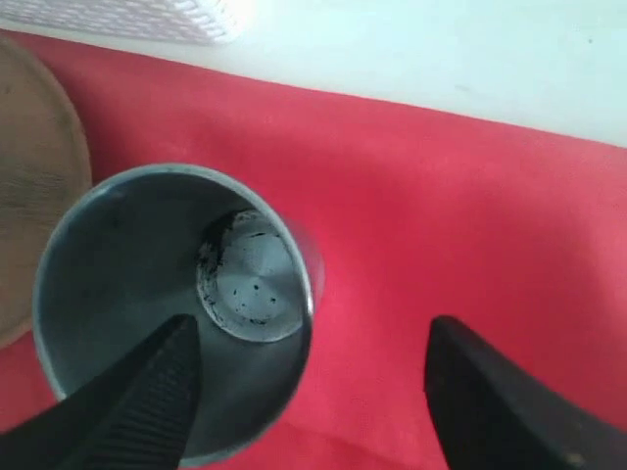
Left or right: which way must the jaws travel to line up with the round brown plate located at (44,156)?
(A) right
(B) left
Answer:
(B)
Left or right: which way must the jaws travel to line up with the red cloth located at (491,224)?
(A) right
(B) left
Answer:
(A)
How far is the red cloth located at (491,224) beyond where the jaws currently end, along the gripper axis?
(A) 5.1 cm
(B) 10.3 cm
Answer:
(A)
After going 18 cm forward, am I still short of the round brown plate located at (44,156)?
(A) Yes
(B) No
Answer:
(B)
